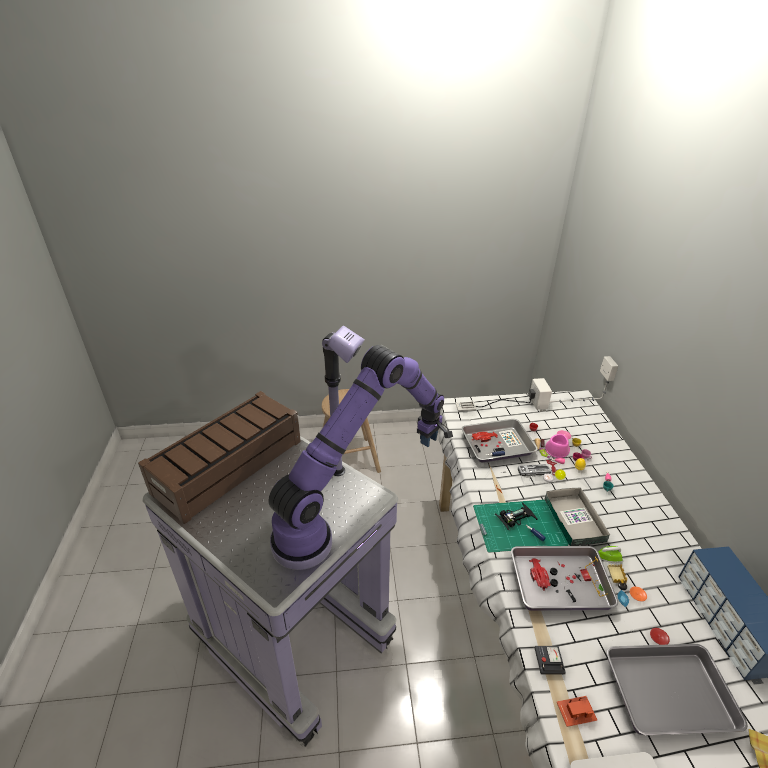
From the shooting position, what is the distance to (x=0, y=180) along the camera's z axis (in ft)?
7.694

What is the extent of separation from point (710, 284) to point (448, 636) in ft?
5.918

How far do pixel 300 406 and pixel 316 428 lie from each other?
20.1cm

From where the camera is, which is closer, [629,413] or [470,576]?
[470,576]

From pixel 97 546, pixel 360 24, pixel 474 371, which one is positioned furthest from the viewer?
pixel 474 371

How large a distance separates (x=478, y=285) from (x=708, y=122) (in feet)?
4.755

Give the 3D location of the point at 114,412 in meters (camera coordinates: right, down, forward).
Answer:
(-1.721, 0.182, 3.337)

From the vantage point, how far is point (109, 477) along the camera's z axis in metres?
3.170

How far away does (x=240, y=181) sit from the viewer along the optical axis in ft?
8.575

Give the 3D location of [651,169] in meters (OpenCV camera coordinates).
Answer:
(1.078, -0.865, 2.106)

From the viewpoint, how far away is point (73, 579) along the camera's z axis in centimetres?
260.1

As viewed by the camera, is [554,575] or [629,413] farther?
[629,413]

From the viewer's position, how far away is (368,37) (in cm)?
232.2

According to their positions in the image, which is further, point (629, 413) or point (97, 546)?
point (97, 546)

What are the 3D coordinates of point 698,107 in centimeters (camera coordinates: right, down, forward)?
(109.8, -96.5, 182.4)

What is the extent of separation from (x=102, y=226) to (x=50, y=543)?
1.608m

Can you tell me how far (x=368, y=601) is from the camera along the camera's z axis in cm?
220.7

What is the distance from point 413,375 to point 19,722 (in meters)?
2.111

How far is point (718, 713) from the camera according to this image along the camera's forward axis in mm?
1432

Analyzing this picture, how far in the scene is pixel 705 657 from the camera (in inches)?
60.40

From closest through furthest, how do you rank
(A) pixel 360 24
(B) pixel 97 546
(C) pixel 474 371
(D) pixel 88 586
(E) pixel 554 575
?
(E) pixel 554 575
(A) pixel 360 24
(D) pixel 88 586
(B) pixel 97 546
(C) pixel 474 371

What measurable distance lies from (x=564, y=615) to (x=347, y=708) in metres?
1.039

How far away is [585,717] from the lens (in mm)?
1416
